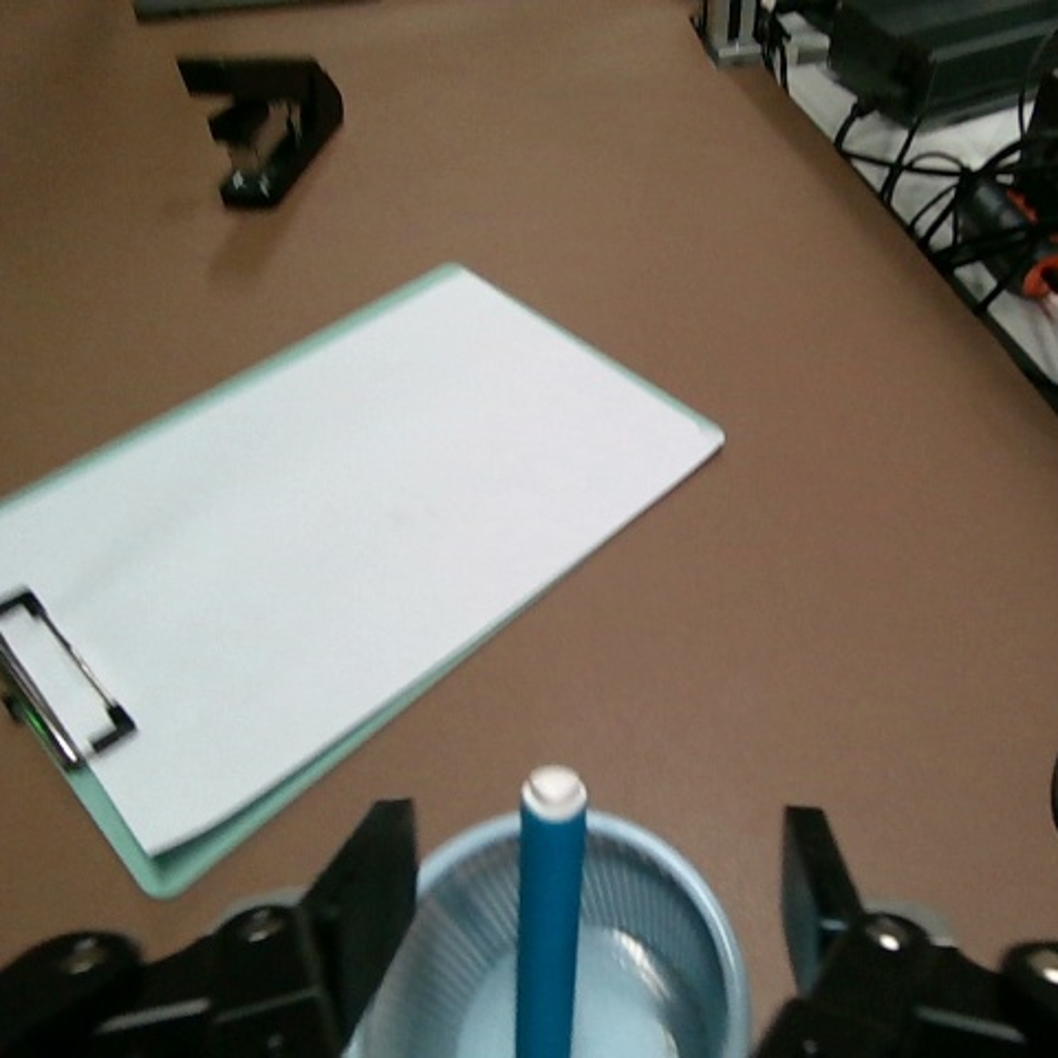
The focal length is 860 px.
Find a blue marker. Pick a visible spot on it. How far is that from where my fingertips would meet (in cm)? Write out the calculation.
Where the fingertips would meet: at (603, 843), depth ≈ 16.4 cm
Blue marker: at (554, 794), depth ≈ 19.3 cm
Ahead = object depth − fingertip depth = 19.3 − 16.4 = 2.9 cm
Right of the fingertips ≈ -1.3 cm
Down from the fingertips ≈ 0.0 cm
Total distance = √(ahead² + right² + down²) = √(2.9² + (-1.3)² + 0.0²) = 3.2 cm
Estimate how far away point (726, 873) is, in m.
0.30
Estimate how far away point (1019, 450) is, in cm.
43.2
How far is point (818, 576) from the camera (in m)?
0.38
